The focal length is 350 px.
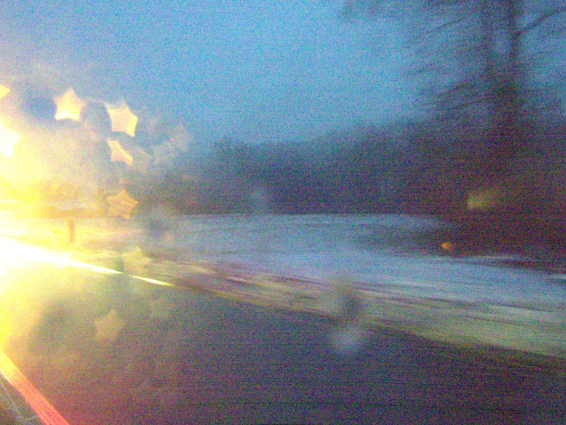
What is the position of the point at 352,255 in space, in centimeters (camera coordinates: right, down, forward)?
(254, 149, 1273)

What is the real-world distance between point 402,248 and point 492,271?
7168 millimetres

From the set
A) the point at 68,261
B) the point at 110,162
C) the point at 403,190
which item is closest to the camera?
the point at 110,162

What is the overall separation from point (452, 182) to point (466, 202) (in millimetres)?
1072

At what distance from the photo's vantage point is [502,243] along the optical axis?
10362mm

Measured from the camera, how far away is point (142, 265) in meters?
9.98

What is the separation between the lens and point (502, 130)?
46.0 feet

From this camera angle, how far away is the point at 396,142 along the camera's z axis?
79.0ft

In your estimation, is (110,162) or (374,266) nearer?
(110,162)

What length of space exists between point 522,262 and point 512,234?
186cm

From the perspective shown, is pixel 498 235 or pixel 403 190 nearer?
pixel 498 235

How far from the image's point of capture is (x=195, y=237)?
77.3 ft

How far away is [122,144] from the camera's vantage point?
116 inches

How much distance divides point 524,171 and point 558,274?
354 cm

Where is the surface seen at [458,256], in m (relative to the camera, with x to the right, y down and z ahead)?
(5.17, 1.26, 10.40)

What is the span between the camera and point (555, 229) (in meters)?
9.15

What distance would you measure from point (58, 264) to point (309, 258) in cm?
815

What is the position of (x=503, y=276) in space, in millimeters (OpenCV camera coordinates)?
(4175, 1176, 6661)

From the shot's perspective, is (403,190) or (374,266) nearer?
(374,266)

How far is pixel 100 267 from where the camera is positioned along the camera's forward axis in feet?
33.7

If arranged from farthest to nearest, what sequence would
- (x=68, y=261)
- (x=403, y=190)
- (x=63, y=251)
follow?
1. (x=63, y=251)
2. (x=403, y=190)
3. (x=68, y=261)

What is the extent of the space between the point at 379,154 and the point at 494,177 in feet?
48.6

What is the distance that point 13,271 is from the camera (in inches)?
412
